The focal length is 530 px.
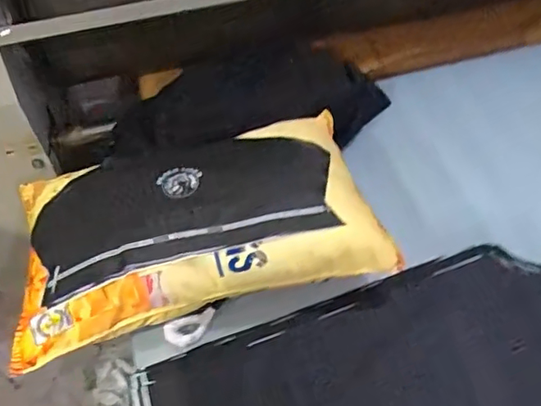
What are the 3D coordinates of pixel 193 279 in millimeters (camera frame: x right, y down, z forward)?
(-98, 97, 680)

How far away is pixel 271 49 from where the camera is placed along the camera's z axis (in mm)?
1080

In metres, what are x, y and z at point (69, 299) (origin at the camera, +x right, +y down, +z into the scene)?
(-0.251, 0.120, 0.666)

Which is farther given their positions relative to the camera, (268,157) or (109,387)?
(109,387)

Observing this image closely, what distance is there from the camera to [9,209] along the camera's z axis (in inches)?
44.61

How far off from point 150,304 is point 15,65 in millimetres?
717

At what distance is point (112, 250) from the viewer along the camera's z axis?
0.663 metres

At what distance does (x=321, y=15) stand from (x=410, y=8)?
0.635ft

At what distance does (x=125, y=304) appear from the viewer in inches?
26.31

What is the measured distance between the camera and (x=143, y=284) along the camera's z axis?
0.669m

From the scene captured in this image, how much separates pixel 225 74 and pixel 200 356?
62.3 cm

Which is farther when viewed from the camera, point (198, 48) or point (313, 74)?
point (313, 74)

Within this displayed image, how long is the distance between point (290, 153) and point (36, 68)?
65.2 centimetres

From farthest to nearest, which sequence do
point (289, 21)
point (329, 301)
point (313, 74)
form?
point (313, 74) > point (289, 21) > point (329, 301)

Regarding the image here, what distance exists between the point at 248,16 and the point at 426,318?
24.05 inches

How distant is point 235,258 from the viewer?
677 mm

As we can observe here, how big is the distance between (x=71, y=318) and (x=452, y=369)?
0.488 m

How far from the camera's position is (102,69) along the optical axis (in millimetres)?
1118

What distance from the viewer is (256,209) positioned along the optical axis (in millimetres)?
694

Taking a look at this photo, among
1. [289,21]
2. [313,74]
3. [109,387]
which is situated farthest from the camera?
[109,387]

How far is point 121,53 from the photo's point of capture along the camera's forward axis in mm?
1045

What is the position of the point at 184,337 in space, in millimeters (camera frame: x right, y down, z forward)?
(-119, 185, 735)
